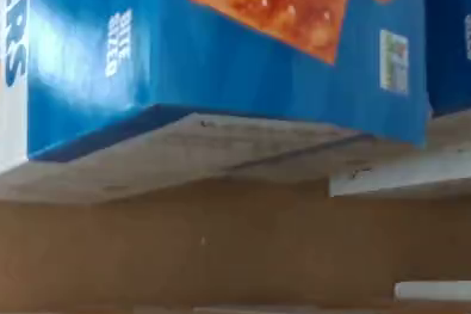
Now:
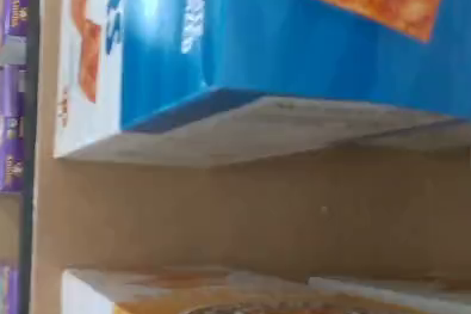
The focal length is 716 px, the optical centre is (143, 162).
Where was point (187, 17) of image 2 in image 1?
[110, 42]
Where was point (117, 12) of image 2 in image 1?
[20, 44]
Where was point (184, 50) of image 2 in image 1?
[108, 73]
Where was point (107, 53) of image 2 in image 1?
[9, 85]
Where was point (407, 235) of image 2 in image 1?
[278, 264]
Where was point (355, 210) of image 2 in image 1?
[232, 242]
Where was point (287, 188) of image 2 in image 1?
[170, 222]
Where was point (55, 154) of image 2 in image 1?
out of view
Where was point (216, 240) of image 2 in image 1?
[104, 277]
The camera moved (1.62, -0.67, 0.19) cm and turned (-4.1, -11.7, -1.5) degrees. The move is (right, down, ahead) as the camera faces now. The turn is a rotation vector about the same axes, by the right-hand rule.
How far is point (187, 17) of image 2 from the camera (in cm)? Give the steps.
In image 1: (110, 42)
Lens distortion: small
Corrected for the turn = (110, 42) rotated by (4.1, 11.7, 1.5) degrees = (262, -12)
Disparity in x = 262 − 187 = 75 px
Pixels from centre = 262 − 143 = 119 px
Depth = (focal length × move right − pixels from centre × move ahead) ÷ disparity = (716 × 1.62 − 119 × 0.19) ÷ 75 = (1159.92 − 22.61) ÷ 75 = 1137.31 ÷ 75 = 15.2 cm
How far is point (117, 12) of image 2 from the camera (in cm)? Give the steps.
In image 1: (20, 44)
Lens distortion: small
Corrected for the turn = (20, 44) rotated by (4.1, 11.7, 1.5) degrees = (171, -9)
Disparity in x = 171 − 117 = 54 px
Pixels from centre = 171 − 143 = 28 px
Depth = (focal length × move right − pixels from centre × move ahead) ÷ disparity = (716 × 1.62 − 28 × 0.19) ÷ 54 = (1159.92 − 5.32) ÷ 54 = 1154.6 ÷ 54 = 21.4 cm
